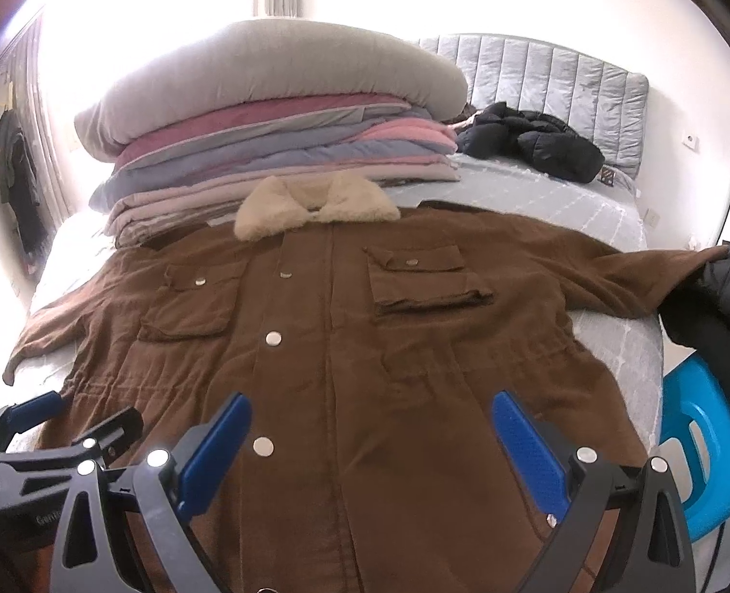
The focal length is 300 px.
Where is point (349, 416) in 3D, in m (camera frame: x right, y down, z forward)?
(-0.011, 0.086, 0.201)

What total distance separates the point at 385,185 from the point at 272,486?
61.0 cm

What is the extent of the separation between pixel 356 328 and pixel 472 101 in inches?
65.25

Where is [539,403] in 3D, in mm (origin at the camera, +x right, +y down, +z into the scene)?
(140, 84, 197)

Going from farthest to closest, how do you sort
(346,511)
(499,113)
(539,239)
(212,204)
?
1. (499,113)
2. (212,204)
3. (539,239)
4. (346,511)

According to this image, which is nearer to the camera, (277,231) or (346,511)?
(346,511)

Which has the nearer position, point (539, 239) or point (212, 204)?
point (539, 239)

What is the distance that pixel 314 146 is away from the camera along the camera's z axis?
592 mm

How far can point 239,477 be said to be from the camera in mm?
166

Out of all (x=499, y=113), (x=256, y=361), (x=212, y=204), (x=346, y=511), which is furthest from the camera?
(x=499, y=113)

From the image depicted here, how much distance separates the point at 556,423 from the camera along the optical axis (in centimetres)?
18.1

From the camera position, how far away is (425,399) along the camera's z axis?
21.2 centimetres

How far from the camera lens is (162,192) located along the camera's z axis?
519 mm

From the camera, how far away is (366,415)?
0.658ft

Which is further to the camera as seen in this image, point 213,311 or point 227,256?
point 227,256

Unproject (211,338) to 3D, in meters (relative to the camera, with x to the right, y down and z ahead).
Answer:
(-0.161, 0.042, 0.281)

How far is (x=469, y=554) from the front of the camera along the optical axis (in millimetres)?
116

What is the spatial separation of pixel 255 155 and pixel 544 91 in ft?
4.80

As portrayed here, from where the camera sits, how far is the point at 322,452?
182 mm

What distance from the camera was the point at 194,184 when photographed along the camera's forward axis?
0.55 m

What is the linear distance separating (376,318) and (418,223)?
8.33 inches

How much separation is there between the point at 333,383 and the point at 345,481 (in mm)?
82

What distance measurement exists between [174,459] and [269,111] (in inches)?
25.36
